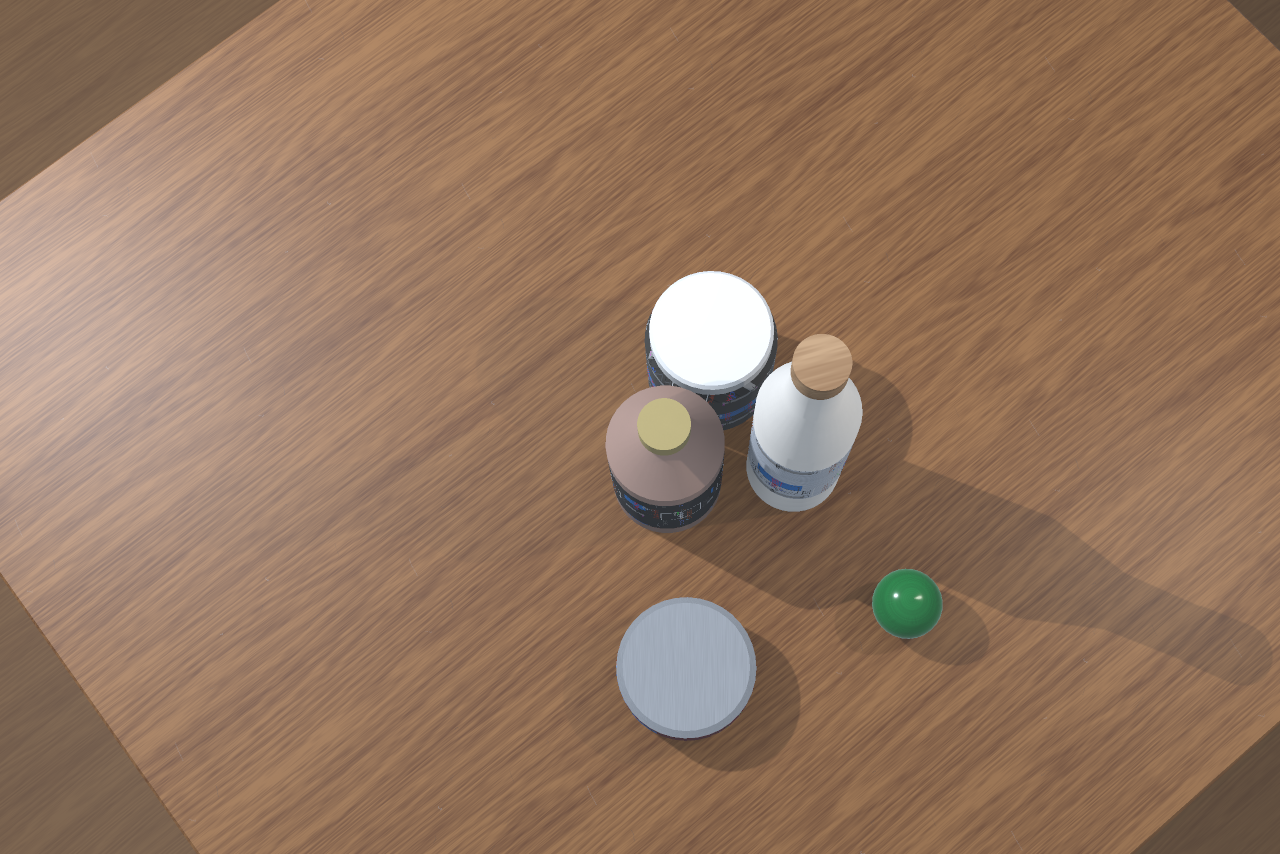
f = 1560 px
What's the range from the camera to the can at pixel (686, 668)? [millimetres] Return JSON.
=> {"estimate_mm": 944}
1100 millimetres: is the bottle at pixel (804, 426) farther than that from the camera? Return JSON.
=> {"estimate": false}
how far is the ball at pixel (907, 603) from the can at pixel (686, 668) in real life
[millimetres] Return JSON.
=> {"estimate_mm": 139}
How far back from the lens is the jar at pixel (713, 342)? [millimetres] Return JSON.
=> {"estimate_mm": 931}
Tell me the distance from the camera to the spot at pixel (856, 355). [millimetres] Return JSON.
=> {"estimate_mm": 1026}
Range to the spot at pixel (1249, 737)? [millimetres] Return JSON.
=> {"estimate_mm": 958}
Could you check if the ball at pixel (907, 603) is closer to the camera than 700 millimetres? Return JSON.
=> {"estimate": false}
